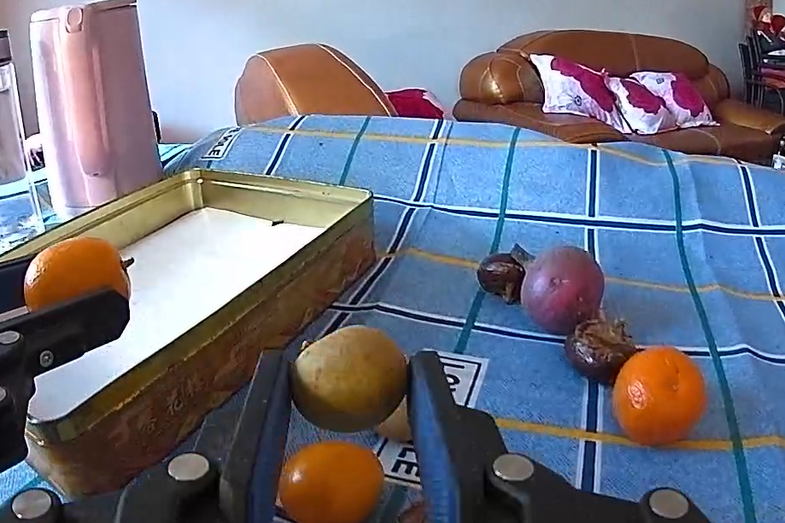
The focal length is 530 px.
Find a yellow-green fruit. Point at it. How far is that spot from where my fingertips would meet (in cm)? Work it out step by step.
Where the fingertips would meet: pixel (349, 376), depth ≈ 12.9 cm
Yellow-green fruit: pixel (349, 377), depth ≈ 11.1 cm
Ahead = object depth - fingertip depth = 11.1 - 12.9 = -1.8 cm
Right of the fingertips ≈ 0.0 cm
Down from the fingertips ≈ -0.5 cm
Distance = sqrt(ahead^2 + right^2 + down^2) = sqrt((-1.8)^2 + 0.0^2 + (-0.5)^2) = 1.9 cm
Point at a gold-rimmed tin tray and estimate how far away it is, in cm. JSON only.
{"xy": [241, 262], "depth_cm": 38.7}
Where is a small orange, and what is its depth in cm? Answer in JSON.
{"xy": [659, 389], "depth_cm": 19.2}
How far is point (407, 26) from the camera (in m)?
2.609
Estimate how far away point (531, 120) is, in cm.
219.4
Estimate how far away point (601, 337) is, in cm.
24.9
